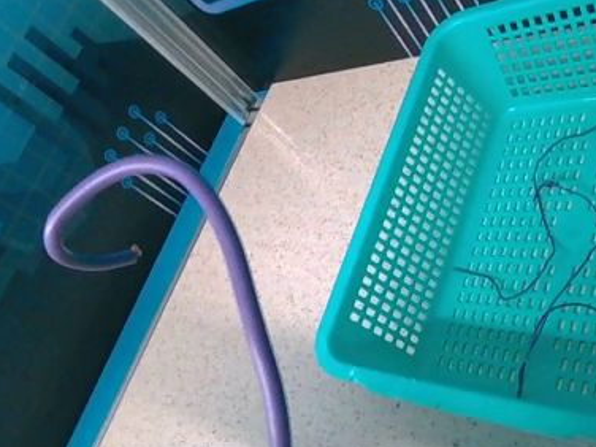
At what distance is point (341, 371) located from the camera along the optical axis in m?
0.449

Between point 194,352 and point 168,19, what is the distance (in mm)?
462

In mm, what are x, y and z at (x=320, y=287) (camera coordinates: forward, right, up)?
(657, 24, -69)

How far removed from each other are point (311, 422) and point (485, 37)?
0.384 m

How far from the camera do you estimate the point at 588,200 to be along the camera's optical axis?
0.512 m

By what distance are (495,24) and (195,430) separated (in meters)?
0.500

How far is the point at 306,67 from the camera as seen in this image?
86.9 centimetres

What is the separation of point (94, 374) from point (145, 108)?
380 mm

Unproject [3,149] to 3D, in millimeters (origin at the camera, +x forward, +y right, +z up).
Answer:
(753, -360, 90)

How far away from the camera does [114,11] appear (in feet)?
2.781

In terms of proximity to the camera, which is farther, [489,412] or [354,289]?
[354,289]

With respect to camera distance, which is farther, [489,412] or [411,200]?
[411,200]

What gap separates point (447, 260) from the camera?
1.834 ft

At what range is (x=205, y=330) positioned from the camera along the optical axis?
739 millimetres

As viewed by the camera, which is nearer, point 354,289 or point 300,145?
point 354,289

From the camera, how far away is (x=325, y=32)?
0.789 meters

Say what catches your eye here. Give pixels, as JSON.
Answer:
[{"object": "purple wire", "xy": [246, 297]}]

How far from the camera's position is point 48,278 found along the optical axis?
792mm
